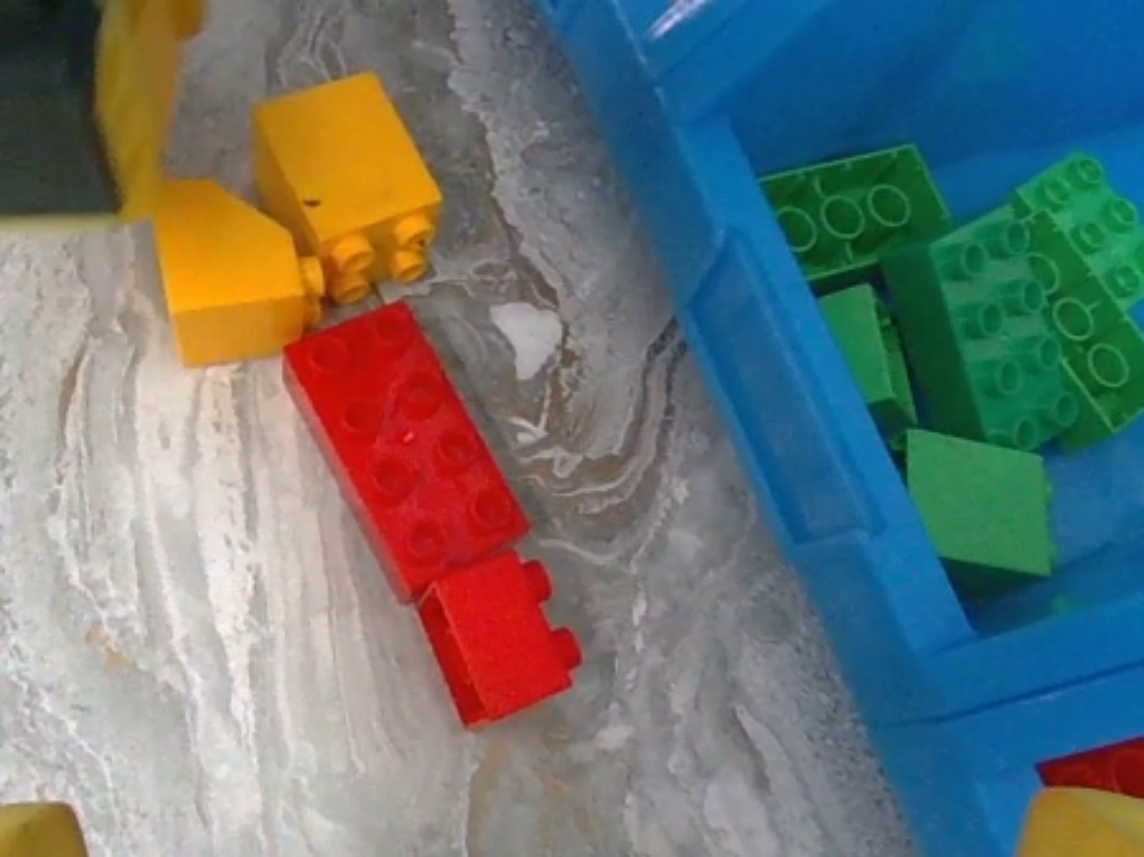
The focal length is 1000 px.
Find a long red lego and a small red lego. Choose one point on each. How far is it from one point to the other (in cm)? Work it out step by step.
Long red lego: pixel (402, 441), depth ≈ 22.5 cm
Small red lego: pixel (507, 631), depth ≈ 20.6 cm
Difference across the image ≈ 4.7 cm
Depth difference = 22.5 - 20.6 = 1.9 cm
Distance = sqrt(difference across the image^2 + depth difference^2) = sqrt(4.7^2 + 1.9^2) = 5.1 cm
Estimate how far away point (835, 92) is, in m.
0.242
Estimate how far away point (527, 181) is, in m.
0.278
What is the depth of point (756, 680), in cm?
24.9
